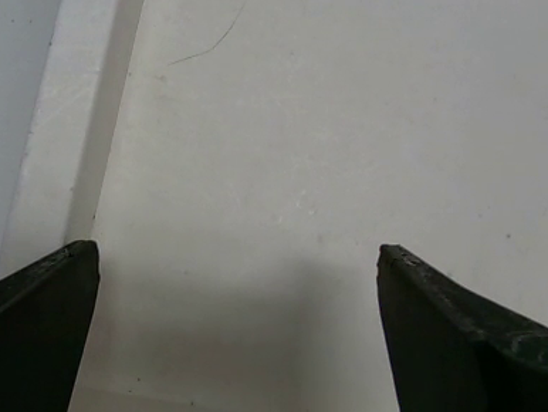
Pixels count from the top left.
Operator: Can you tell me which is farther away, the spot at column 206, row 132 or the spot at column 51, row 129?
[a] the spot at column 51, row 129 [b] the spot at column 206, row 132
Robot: [b]
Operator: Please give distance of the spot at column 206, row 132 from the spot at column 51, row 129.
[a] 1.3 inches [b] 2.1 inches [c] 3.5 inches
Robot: [b]
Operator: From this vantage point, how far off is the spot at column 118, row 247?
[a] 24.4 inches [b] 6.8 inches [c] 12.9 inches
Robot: [b]
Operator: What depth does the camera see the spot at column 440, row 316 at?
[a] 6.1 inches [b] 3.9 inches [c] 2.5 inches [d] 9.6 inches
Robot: [b]
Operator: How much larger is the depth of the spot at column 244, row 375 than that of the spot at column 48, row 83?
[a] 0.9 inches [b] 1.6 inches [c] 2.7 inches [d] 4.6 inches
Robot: [b]
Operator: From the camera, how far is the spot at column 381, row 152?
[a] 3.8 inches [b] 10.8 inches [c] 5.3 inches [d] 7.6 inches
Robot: [d]
